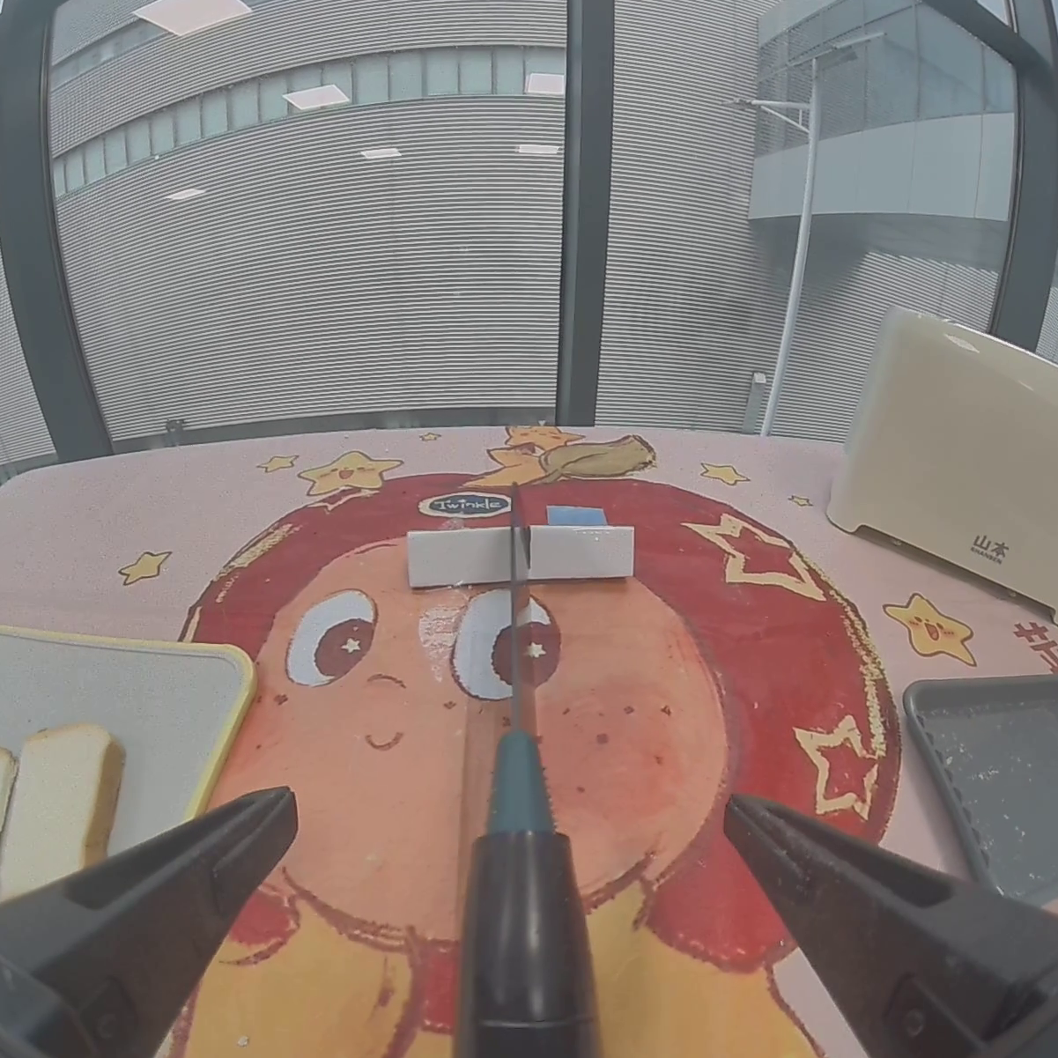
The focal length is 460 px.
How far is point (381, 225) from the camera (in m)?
0.88
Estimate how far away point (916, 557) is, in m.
0.26
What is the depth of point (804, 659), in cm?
19.1
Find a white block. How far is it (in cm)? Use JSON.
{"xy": [564, 553], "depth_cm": 22.9}
